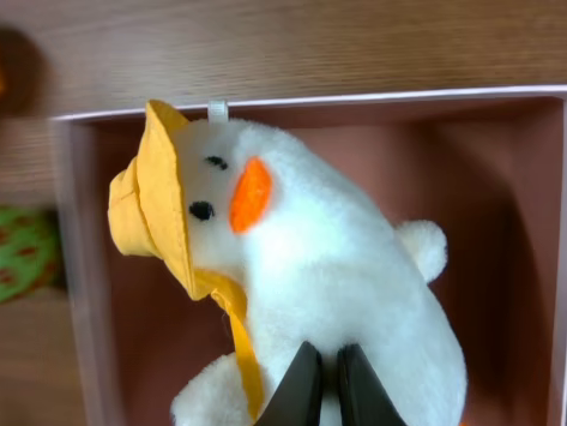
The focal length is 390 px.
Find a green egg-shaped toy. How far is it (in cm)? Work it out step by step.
Location: (7, 234)
Opposite edges: (8, 207), (8, 299)
Size in the image = 299 - 207 = 92 px
Actual size ≈ 5.6 cm
Depth = focal length * actual size / size in the image = 390 * 5.6 / 92 = 23.7 cm
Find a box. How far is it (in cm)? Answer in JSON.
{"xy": [463, 156], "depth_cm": 20.9}
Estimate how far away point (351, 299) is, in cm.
9.1
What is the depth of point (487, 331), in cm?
21.8
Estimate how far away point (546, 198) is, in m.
0.147
